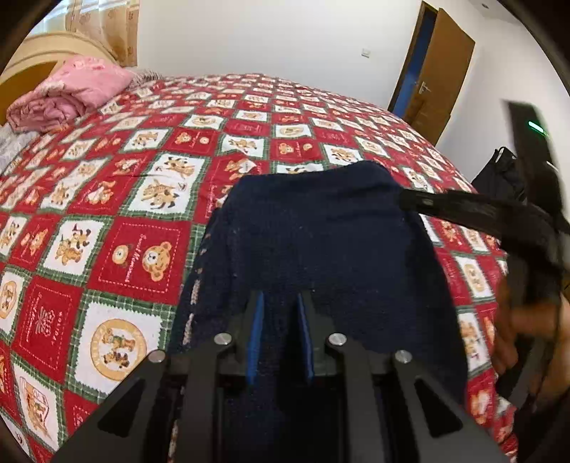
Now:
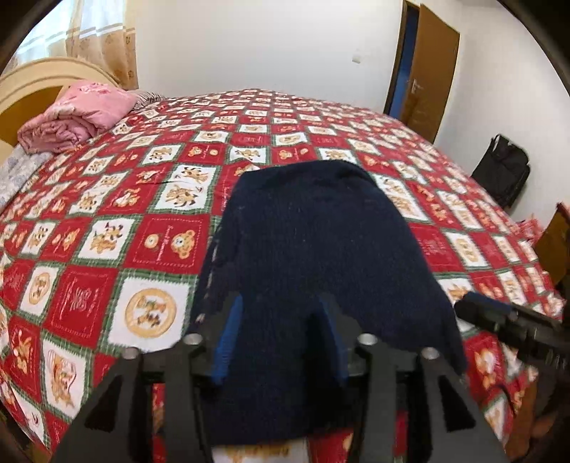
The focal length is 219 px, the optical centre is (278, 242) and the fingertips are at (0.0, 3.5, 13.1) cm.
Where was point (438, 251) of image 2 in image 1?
[448, 280]
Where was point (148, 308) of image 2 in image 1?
[115, 344]
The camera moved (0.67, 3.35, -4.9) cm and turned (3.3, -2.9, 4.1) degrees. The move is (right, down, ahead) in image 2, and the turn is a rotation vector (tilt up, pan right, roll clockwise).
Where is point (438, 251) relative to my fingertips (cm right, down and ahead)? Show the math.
Match in image 1: (448, 280)
Lens distortion: too large to triangulate
Estimated depth ≈ 25.5 cm
Right of the camera ≈ 23.2 cm
Down from the camera ≈ 1.2 cm
Offset = (right, down, depth) - fingertips = (23.2, 1.2, 25.5) - (0.0, 3.5, 13.1) = (23.2, -2.3, 12.4) cm
Would closing now pinch that exact spot? no
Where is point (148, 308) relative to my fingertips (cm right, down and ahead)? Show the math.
Match in image 1: (115, 344)
Lens distortion: too large to triangulate
Estimated depth ≈ 16.9 cm
Right of the camera ≈ -12.0 cm
Down from the camera ≈ 6.0 cm
Offset = (right, down, depth) - fingertips = (-12.0, 6.0, 16.9) - (0.0, 3.5, 13.1) = (-12.0, 2.5, 3.8) cm
Would closing now pinch that exact spot? no
